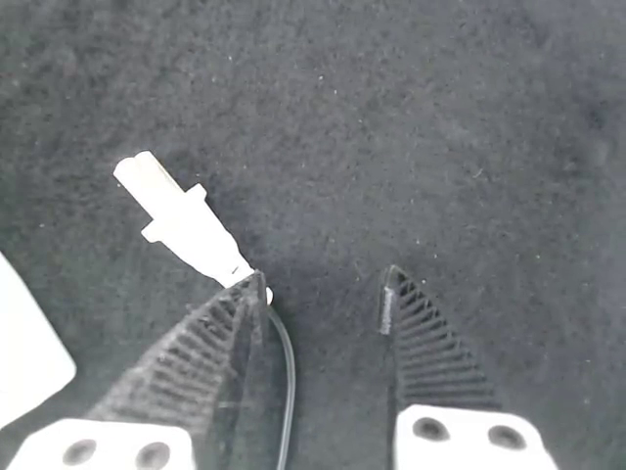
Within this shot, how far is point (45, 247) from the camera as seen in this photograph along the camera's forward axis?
4.92 inches

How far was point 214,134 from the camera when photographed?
0.128 metres

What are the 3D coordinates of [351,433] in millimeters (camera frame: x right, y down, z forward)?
(13, 62, 134)

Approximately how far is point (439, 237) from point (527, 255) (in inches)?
1.11

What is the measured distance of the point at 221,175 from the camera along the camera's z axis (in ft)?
0.422

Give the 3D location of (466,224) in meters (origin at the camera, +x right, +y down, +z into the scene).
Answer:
(0.048, -0.001, 0.135)

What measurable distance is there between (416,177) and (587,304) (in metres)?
0.067

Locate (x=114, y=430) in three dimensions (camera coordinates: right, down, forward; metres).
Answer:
(-0.032, 0.034, 0.075)

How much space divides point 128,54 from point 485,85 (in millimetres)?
105

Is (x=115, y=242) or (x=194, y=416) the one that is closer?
(x=194, y=416)

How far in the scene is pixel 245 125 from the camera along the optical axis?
129 millimetres

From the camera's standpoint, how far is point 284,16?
0.129 metres

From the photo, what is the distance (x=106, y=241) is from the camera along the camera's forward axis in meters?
0.126

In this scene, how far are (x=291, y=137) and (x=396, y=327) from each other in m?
0.062

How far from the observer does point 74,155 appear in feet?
0.410

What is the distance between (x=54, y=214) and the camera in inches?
4.92

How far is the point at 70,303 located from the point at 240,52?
0.282ft

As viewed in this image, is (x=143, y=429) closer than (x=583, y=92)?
Yes

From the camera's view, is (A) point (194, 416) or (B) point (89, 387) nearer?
(A) point (194, 416)

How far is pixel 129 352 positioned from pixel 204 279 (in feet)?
0.097

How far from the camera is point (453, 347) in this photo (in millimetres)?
97
